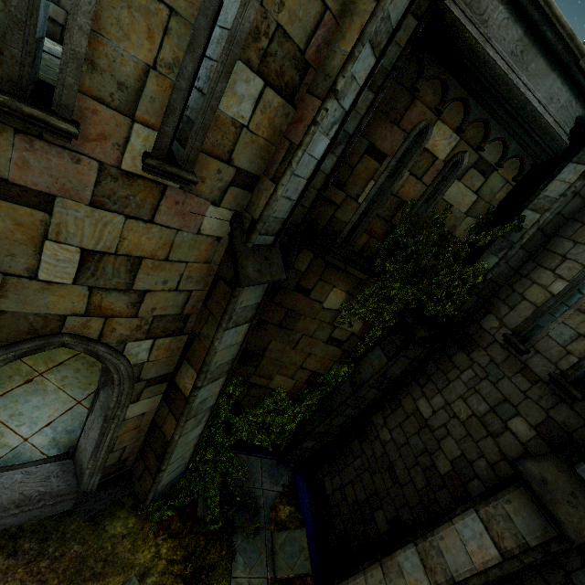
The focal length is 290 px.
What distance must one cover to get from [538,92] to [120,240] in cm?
677

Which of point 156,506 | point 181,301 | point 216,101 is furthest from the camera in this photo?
point 156,506

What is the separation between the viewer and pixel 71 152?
247 centimetres

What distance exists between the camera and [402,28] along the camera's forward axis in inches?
153

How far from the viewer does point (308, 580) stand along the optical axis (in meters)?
6.02

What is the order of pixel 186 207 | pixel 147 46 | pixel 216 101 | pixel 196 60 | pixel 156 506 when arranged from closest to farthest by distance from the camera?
1. pixel 147 46
2. pixel 196 60
3. pixel 216 101
4. pixel 186 207
5. pixel 156 506

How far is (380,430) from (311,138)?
6281 millimetres

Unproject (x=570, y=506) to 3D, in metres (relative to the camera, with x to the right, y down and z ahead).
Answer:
(3.23, 2.49, 3.39)

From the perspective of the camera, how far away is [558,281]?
5008 mm

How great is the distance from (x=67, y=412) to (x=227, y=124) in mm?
7008

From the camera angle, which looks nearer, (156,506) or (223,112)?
(223,112)

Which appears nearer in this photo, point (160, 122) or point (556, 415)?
point (160, 122)

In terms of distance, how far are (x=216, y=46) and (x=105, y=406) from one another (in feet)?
16.3

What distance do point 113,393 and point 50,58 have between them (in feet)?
22.8

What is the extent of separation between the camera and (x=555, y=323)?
4.82 meters

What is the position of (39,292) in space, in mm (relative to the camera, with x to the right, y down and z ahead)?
(-2579, 5, 2984)

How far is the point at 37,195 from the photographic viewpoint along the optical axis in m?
2.54

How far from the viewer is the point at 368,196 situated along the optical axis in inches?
214

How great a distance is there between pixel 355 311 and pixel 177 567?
594cm

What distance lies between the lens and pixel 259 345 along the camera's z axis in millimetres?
6645

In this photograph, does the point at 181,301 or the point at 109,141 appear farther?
the point at 181,301

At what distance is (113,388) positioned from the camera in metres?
4.24

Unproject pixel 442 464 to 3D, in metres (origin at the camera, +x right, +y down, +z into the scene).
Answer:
(2.76, 3.16, 5.37)
